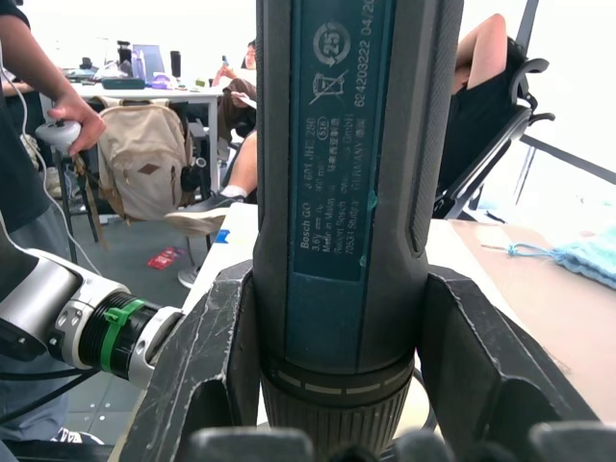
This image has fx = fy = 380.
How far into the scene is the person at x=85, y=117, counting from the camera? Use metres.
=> 0.704
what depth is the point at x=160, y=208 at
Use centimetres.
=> 131.0
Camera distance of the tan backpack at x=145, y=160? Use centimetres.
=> 119.6
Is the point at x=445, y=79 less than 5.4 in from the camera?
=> Yes
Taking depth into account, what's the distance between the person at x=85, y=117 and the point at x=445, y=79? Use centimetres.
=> 80.2
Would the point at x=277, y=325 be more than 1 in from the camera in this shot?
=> Yes
